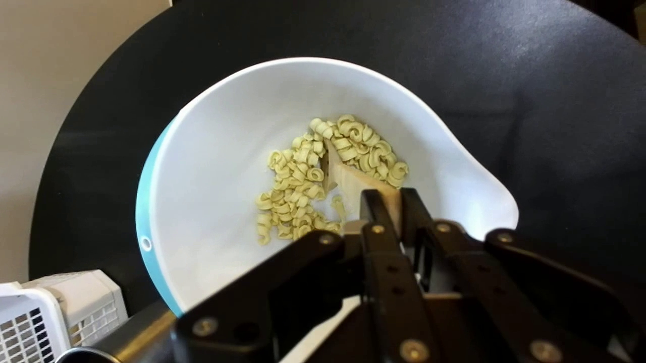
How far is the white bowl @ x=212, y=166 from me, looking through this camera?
approx. 37 centimeters
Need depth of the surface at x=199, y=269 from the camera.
approx. 37 centimeters
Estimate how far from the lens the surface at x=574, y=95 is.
approx. 37 centimeters
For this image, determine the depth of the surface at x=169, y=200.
approx. 34 centimeters
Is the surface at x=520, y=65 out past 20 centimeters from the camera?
yes
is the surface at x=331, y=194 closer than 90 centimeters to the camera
yes
